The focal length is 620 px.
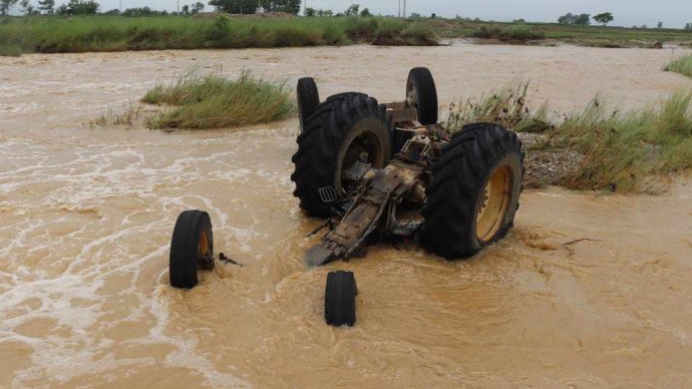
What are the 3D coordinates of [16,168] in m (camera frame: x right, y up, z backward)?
(-3.93, 0.31, -7.50)

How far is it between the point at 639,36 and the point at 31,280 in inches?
2129

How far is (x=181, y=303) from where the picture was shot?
416 cm

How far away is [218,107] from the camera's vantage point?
1042 cm

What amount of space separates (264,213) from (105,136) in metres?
4.51

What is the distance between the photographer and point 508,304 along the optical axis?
4.28 metres

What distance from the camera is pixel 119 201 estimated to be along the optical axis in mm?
6362

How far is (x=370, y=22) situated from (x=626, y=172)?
96.3 ft

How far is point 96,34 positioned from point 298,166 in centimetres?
2137

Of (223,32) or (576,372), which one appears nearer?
(576,372)

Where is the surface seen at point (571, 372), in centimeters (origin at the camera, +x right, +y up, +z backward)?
(126, -100, -349)

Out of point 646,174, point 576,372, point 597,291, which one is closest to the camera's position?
point 576,372

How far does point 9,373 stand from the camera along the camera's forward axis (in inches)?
133

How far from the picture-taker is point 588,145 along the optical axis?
26.7 ft

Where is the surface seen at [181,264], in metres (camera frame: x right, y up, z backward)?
(-1.11, -0.47, -4.22)

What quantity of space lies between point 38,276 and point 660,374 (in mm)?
4168

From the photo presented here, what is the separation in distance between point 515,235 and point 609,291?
3.94ft

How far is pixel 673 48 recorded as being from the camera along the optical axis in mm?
38380

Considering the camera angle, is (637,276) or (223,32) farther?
(223,32)

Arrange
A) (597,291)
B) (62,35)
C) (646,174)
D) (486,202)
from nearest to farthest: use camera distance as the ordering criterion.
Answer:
(597,291) < (486,202) < (646,174) < (62,35)

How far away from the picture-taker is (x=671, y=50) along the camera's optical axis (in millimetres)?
35790

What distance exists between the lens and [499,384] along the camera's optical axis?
3.35 metres

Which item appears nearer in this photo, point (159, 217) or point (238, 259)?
point (238, 259)
